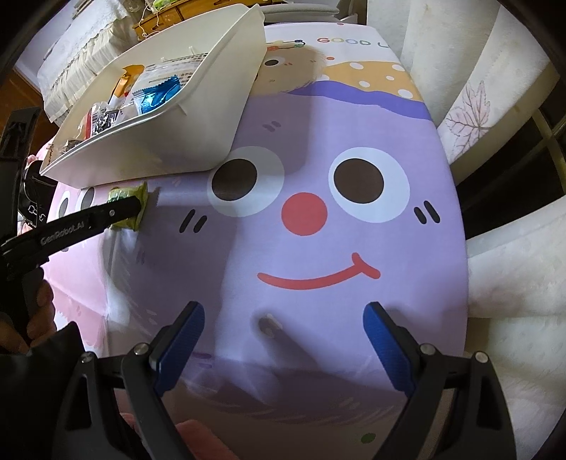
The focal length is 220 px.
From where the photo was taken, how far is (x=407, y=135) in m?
0.156

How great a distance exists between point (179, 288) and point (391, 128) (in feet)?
0.755

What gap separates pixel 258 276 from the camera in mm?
148

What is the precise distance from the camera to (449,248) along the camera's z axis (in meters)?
0.131

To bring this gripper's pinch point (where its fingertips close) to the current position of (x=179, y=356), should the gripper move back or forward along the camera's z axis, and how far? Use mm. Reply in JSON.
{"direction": "back", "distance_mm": 51}

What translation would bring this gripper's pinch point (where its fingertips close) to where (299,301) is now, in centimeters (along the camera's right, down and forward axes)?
(1.0, 0.2, 1.2)

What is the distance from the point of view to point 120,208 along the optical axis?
14.5 centimetres

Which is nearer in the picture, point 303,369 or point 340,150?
point 303,369

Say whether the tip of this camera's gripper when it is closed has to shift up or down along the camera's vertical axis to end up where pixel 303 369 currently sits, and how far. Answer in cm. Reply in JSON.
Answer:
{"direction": "down", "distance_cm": 5.0}

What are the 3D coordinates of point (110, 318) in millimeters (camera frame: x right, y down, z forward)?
(-179, 77, 161)

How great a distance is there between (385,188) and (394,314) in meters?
0.093

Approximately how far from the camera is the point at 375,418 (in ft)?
0.366

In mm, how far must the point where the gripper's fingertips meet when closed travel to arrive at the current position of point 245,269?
40

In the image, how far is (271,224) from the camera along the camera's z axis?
156mm

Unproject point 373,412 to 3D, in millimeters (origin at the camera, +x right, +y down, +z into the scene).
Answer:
(66, 124, 113)

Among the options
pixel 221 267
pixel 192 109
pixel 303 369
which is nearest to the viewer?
pixel 192 109

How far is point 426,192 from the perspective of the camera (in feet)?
0.469

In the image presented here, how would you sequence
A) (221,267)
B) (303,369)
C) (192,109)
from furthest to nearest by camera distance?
1. (221,267)
2. (303,369)
3. (192,109)

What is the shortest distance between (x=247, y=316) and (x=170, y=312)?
0.067 meters

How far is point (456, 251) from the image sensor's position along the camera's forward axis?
12.9 centimetres

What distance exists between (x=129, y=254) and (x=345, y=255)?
194 mm

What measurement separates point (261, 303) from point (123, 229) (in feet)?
0.538

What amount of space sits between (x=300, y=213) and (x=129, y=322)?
0.186m

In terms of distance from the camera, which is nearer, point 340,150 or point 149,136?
point 149,136

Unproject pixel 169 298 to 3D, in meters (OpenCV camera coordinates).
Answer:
(-0.093, 0.045, 0.155)

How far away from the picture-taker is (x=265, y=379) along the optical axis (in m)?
0.132
